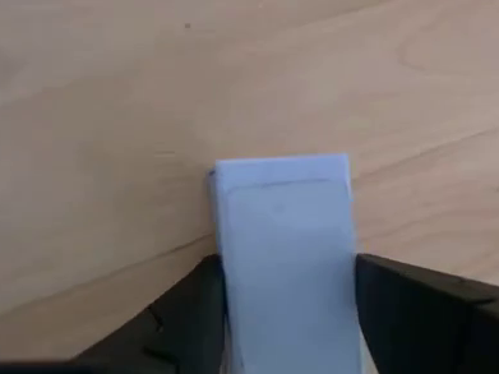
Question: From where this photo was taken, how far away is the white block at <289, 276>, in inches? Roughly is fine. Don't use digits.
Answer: four inches

